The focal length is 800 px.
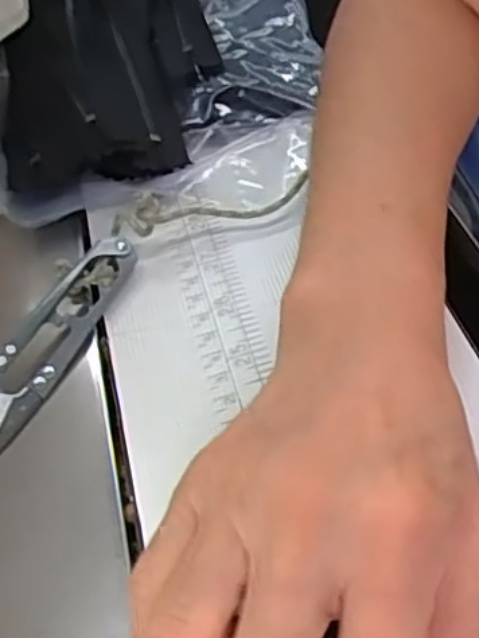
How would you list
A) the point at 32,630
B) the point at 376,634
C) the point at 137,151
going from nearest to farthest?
the point at 376,634 < the point at 137,151 < the point at 32,630

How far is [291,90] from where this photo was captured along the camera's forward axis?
14.46 inches

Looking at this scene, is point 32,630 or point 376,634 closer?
point 376,634

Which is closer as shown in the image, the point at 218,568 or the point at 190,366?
the point at 218,568

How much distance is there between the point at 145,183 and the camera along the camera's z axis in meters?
0.34

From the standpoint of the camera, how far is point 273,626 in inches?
6.61

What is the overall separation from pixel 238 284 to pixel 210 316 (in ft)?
0.06

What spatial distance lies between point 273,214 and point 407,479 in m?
0.17

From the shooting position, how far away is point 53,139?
34.6 cm

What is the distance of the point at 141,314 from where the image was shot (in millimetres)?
299

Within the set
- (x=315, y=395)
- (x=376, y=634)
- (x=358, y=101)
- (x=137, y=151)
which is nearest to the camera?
(x=376, y=634)

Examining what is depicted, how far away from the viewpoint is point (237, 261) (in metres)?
0.31

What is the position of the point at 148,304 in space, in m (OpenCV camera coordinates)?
(-0.034, -0.006, 0.302)

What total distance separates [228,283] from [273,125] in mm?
93

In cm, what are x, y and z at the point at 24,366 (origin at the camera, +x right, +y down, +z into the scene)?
(-7.6, 1.7, 29.3)

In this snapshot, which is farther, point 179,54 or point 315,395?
point 179,54

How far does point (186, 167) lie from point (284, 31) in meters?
0.11

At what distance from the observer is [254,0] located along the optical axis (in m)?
0.41

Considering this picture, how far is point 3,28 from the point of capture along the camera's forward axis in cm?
32.6

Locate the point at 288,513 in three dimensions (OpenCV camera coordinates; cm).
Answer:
(1.1, 4.2, 17.5)

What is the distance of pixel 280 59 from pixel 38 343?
0.608 ft

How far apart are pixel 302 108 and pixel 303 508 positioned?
236 mm

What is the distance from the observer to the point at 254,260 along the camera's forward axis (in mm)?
313
